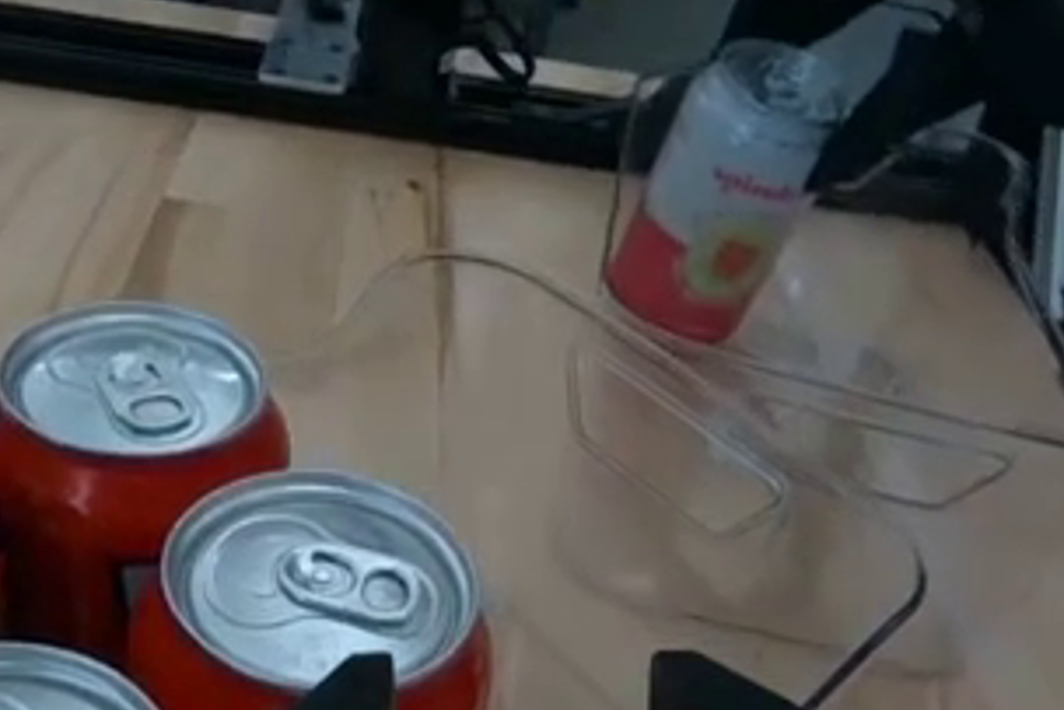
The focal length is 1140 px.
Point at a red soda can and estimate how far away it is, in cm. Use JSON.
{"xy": [761, 113], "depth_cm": 42.9}
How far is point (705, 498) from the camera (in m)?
0.443
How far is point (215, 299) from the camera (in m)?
0.500
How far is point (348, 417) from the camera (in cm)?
44.8
